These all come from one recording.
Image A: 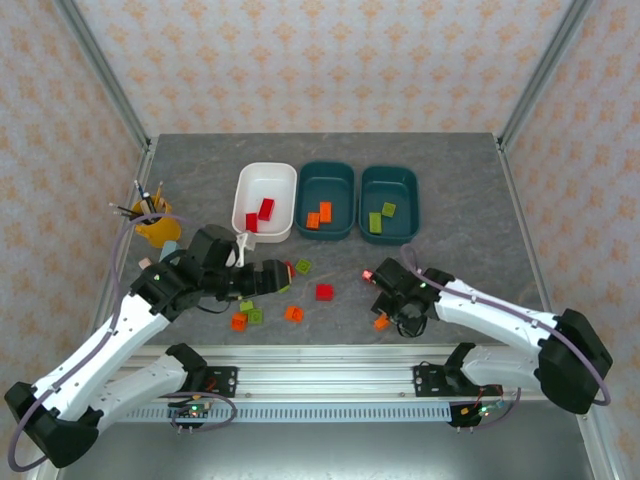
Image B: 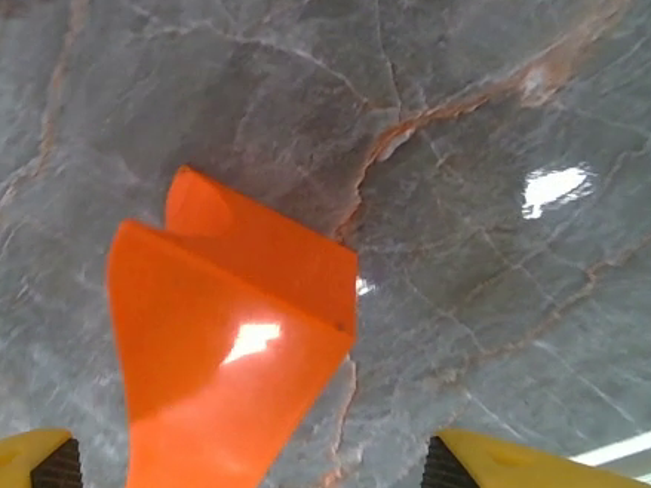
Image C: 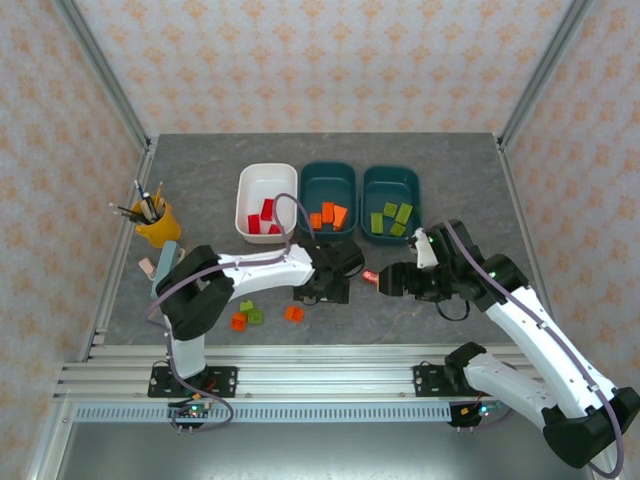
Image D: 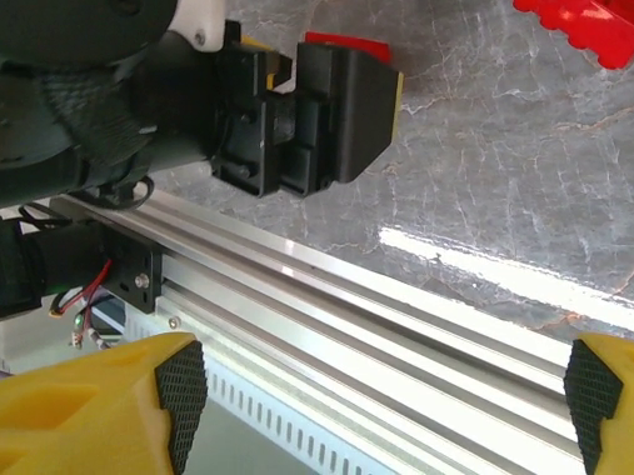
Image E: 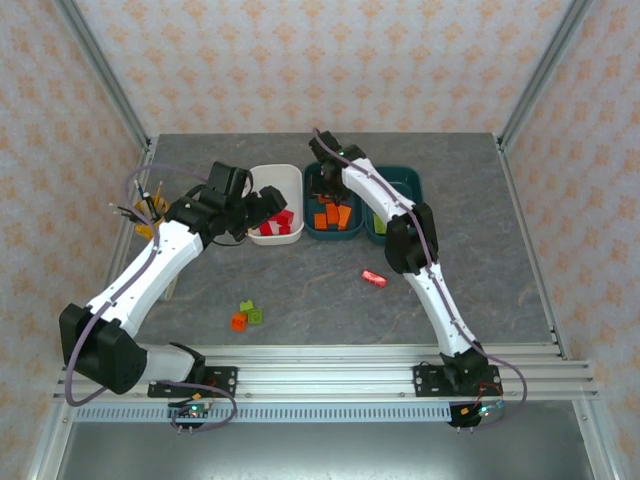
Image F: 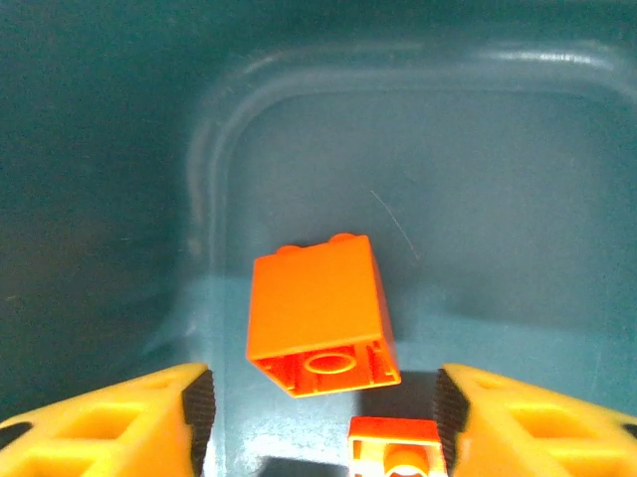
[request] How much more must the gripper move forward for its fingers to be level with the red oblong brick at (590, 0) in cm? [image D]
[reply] 13.9
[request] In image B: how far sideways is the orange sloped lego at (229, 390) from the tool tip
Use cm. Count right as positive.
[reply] -0.4
